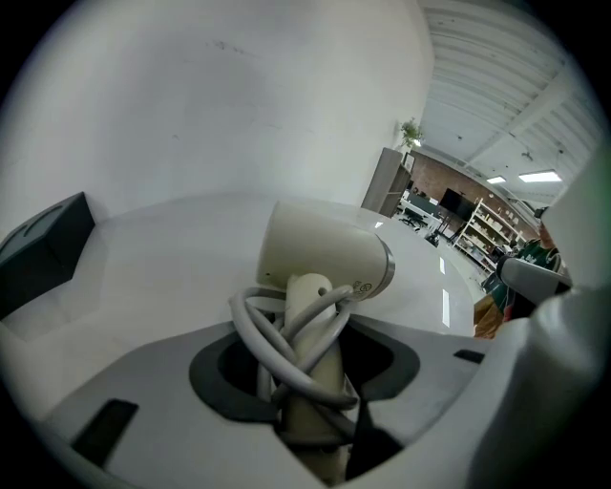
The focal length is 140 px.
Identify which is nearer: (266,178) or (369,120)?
(266,178)

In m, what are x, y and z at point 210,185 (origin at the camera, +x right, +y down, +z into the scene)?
(-0.205, -0.127, 0.269)

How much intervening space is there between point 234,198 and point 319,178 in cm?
32.8

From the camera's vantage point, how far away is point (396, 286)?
0.607 feet

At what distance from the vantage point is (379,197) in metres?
0.866

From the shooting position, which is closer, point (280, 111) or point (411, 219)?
point (280, 111)

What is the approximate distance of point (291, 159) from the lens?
1.238ft

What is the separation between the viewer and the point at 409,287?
189 millimetres

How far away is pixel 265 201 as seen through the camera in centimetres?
33.7

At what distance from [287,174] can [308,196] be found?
0.142m

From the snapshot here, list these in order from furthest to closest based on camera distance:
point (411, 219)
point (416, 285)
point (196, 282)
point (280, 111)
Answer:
point (411, 219), point (280, 111), point (416, 285), point (196, 282)

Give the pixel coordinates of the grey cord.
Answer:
(278, 335)

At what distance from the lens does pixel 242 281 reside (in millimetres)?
141

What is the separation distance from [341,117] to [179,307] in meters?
0.619

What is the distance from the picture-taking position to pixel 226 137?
0.232m

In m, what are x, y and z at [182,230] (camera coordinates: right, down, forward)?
(-0.183, -0.020, 0.179)

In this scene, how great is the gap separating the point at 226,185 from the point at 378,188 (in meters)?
0.892

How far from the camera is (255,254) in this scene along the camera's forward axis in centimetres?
17.9
